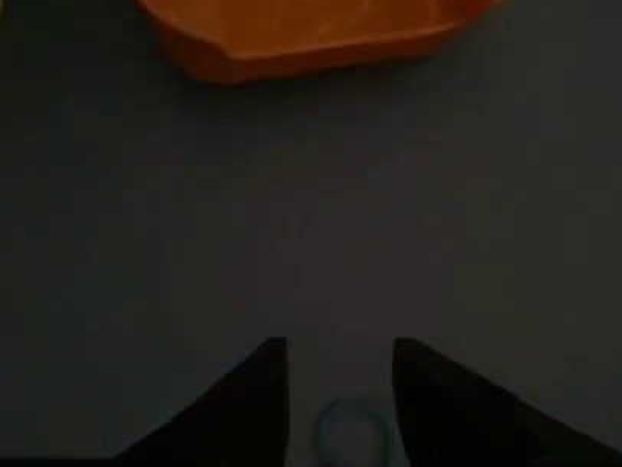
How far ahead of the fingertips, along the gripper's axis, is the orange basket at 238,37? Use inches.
6 inches
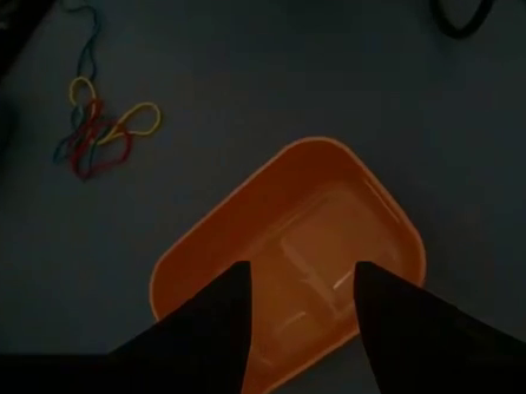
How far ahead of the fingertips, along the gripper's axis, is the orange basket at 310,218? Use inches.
6 inches
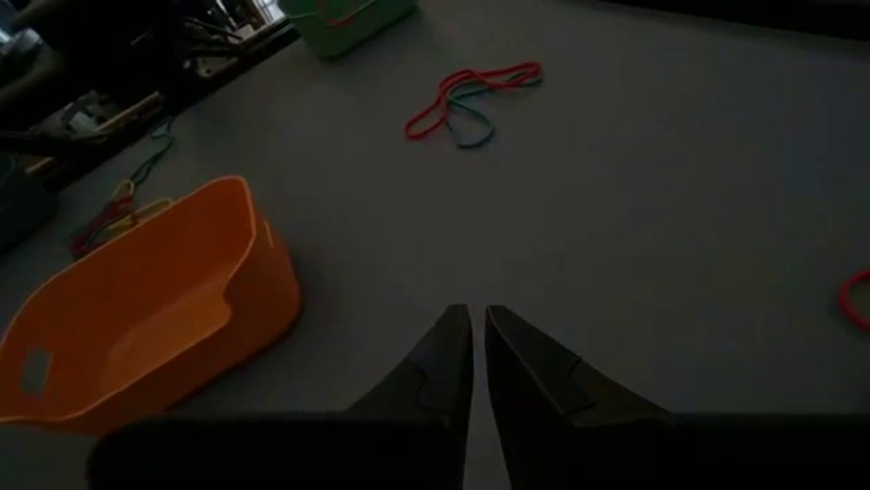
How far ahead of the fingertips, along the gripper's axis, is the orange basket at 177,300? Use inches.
7 inches
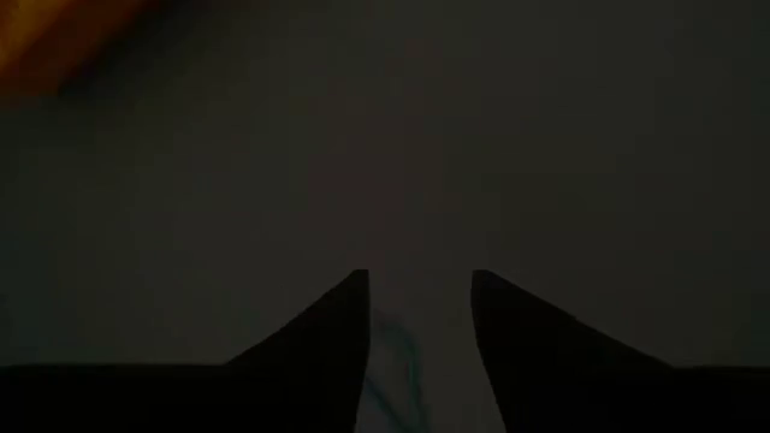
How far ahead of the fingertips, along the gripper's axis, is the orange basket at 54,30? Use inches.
2 inches
